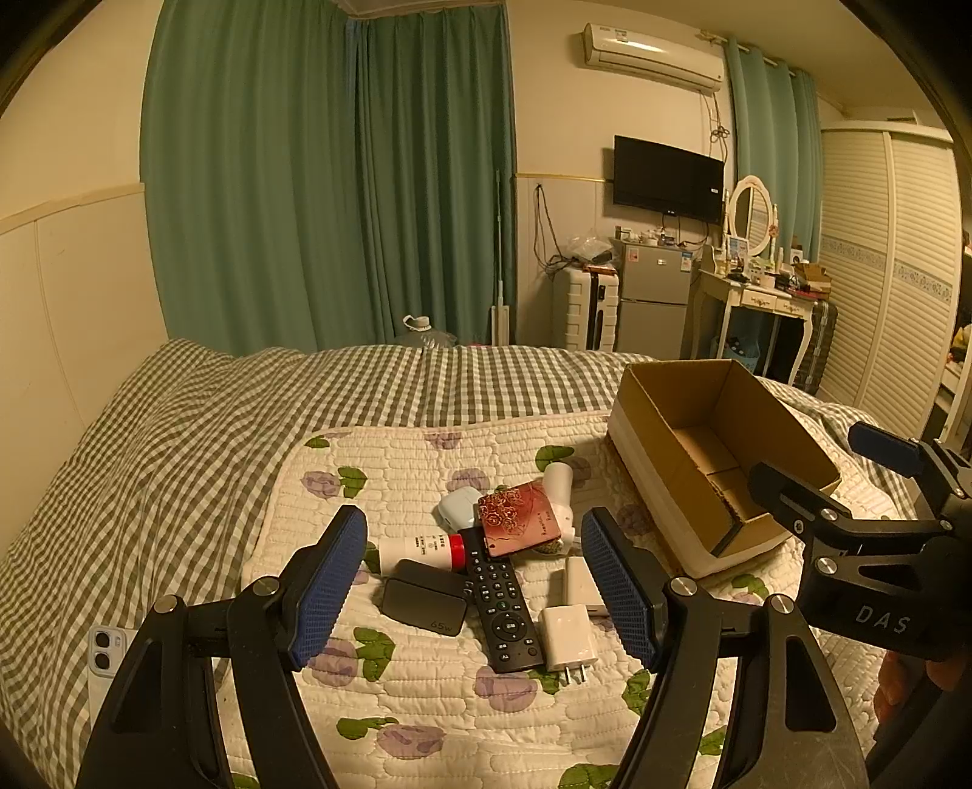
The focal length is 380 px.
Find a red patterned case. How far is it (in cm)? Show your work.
Location: (517, 525)
Edges: (483, 528), (552, 508)
Size in the image = √((552 − 483)² + (528 − 508)²) = 72 px
True size ≈ 6.4 cm
Distance from the camera = focal length × true size / size in the image = 380 × 6.4 / 72 = 33.8 cm
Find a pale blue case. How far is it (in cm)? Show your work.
Location: (457, 507)
Edges: (443, 518), (477, 501)
Size in the image = √((477 − 443)² + (518 − 501)²) = 38 px
True size ≈ 3.8 cm
Distance from the camera = focal length × true size / size in the image = 380 × 3.8 / 38 = 38.0 cm
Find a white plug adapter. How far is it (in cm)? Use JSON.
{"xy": [568, 632], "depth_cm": 24.3}
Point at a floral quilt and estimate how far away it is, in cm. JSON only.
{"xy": [426, 698], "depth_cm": 20.1}
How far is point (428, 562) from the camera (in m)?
0.295
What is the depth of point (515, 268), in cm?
203.2
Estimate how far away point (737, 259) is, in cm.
160.2
